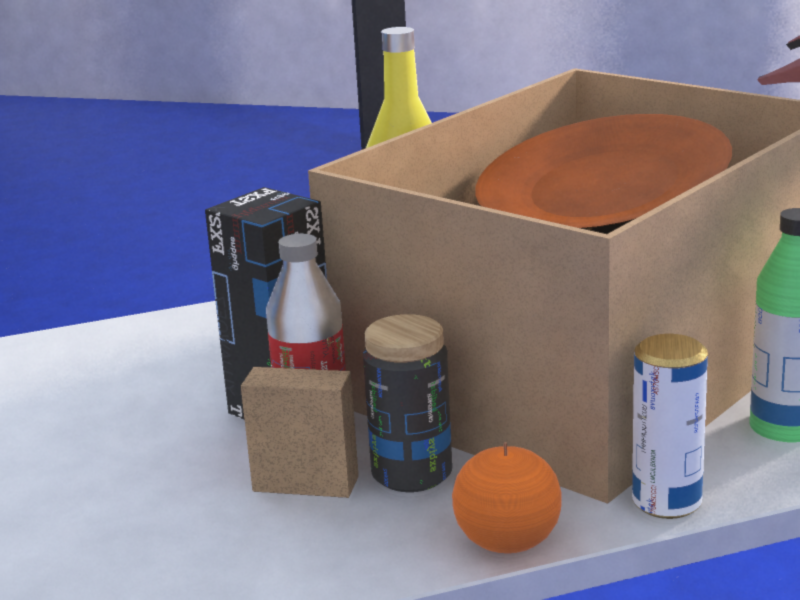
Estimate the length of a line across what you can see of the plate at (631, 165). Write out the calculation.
True span ≈ 23.3 cm
Edge pixels: (475, 194), (731, 148)
Span in pixels = √((731 - 475)² + (194 - 148)²) = 260 px
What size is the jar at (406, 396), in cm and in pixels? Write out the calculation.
True span ≈ 14.0 cm
Edge pixels: (403, 314), (411, 491)
Span in pixels = √((411 - 403)² + (491 - 314)²) = 177 px
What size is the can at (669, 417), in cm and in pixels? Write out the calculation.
True span ≈ 14.0 cm
Edge pixels: (667, 518), (671, 334)
Span in pixels = √((671 - 667)² + (518 - 334)²) = 184 px
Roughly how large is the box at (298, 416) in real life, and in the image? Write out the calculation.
True span ≈ 10.2 cm
Edge pixels: (295, 369), (304, 494)
Span in pixels = √((304 - 295)² + (494 - 369)²) = 125 px
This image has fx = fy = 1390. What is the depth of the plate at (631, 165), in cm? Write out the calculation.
Distance from the camera = focal length × true span / span in pixels = 1390 × 23.3 / 260 = 124.6 cm
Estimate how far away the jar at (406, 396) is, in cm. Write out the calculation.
Distance from the camera = focal length × true span / span in pixels = 1390 × 14.0 / 177 = 109.9 cm
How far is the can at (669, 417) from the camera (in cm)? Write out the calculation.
Distance from the camera = focal length × true span / span in pixels = 1390 × 14.0 / 184 = 105.8 cm
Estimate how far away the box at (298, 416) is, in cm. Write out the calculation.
Distance from the camera = focal length × true span / span in pixels = 1390 × 10.2 / 125 = 113.4 cm
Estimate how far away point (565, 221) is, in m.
1.203
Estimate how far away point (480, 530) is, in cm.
99.1
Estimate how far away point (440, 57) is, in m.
4.594
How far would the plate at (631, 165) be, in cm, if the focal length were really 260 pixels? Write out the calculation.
Distance from the camera = focal length × true span / span in pixels = 260 × 23.3 / 260 = 23.3 cm
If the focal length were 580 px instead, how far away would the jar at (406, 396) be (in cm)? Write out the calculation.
Distance from the camera = focal length × true span / span in pixels = 580 × 14.0 / 177 = 45.9 cm
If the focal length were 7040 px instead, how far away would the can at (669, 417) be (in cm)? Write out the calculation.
Distance from the camera = focal length × true span / span in pixels = 7040 × 14.0 / 184 = 535.7 cm
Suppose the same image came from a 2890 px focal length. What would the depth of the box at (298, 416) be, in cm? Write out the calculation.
Distance from the camera = focal length × true span / span in pixels = 2890 × 10.2 / 125 = 235.8 cm
